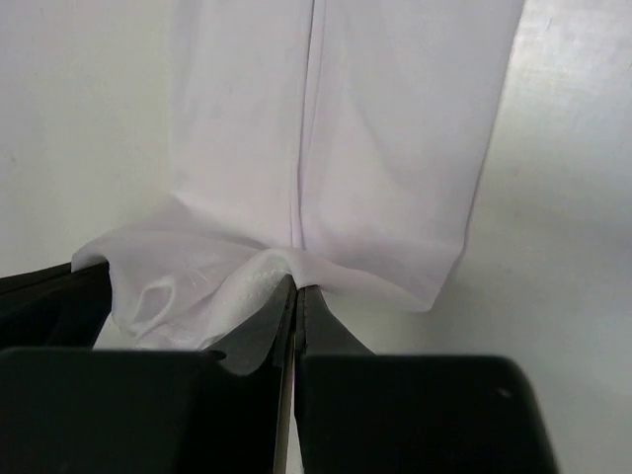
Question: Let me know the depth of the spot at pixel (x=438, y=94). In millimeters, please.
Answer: About 200 mm

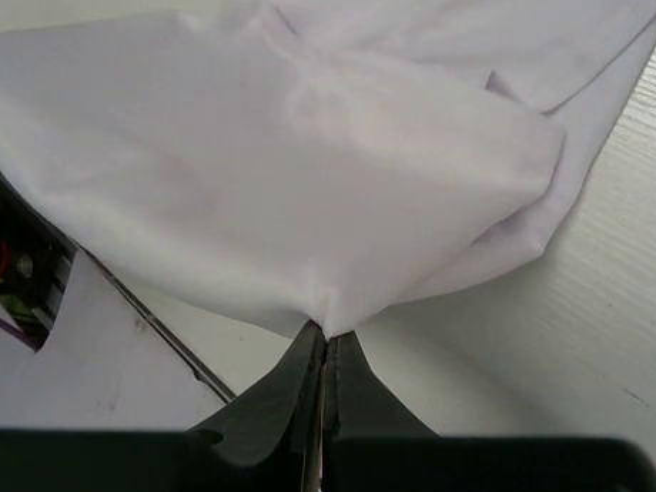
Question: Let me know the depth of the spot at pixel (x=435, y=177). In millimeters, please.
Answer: About 257 mm

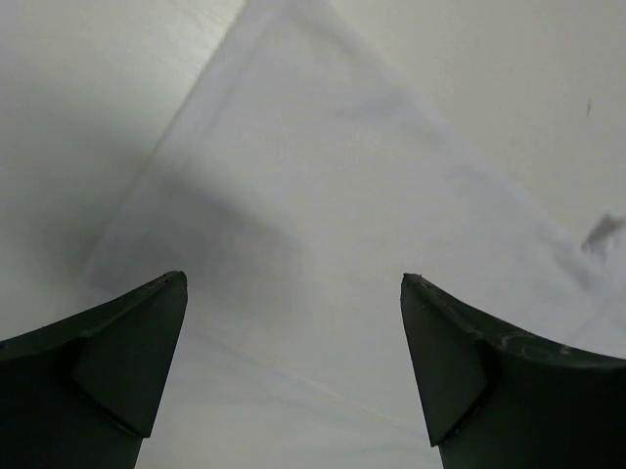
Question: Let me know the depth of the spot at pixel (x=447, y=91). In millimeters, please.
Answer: About 271 mm

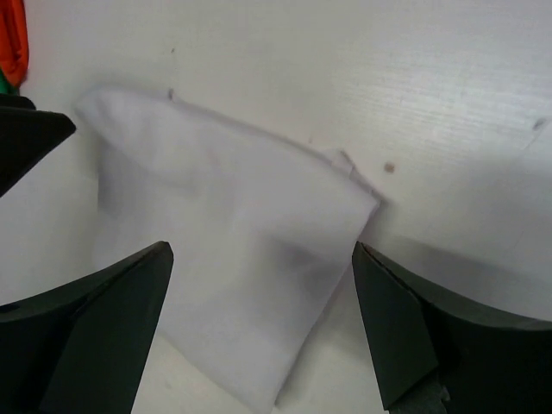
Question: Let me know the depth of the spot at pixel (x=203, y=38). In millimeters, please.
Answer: About 261 mm

